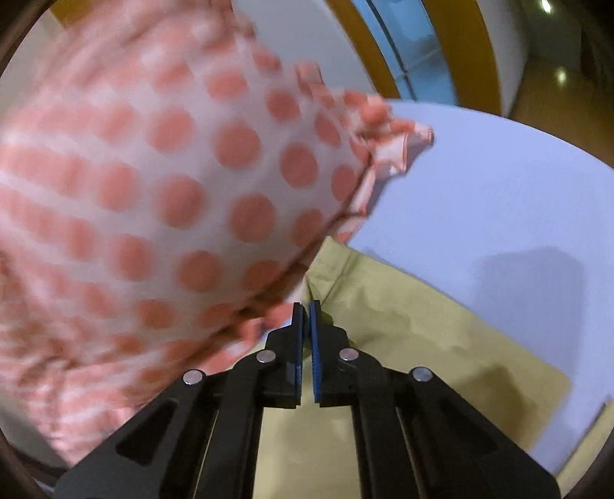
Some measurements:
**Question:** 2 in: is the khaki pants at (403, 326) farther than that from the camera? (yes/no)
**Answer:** Yes

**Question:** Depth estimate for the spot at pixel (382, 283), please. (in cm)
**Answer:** Approximately 11.1 cm

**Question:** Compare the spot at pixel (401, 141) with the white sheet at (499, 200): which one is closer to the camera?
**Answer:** The white sheet at (499, 200)

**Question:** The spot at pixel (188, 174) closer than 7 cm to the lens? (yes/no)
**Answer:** No

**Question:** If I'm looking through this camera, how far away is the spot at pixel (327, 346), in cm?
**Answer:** Approximately 8.1 cm

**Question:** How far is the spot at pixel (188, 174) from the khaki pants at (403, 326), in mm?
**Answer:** Approximately 123 mm

